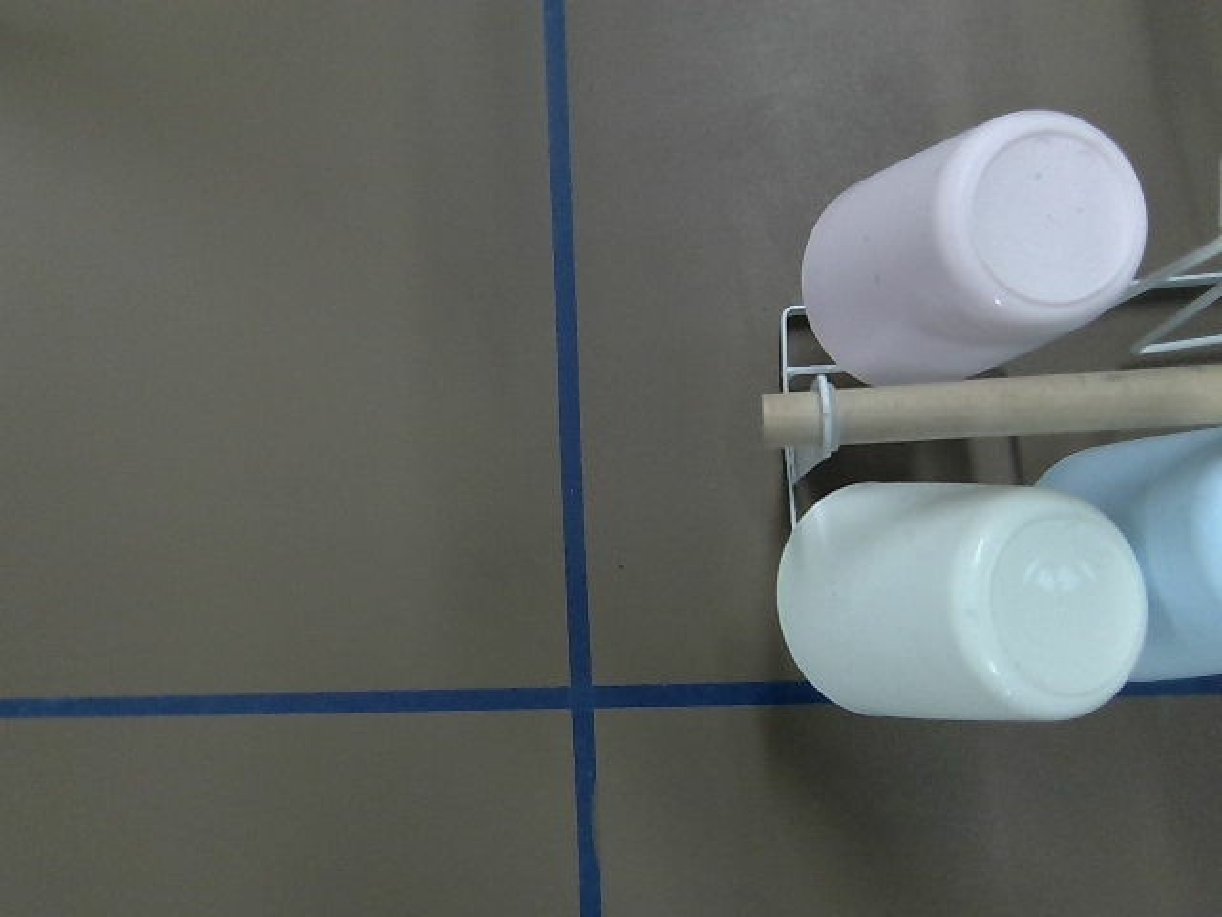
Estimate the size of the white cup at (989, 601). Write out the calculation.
True span ≈ 10.2 cm
Endpoints: (778, 601), (1144, 601)
Span in the image = 1144 - 778 = 366 px
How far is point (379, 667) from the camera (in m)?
0.41
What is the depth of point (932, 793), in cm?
36.5
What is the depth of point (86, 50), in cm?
45.5
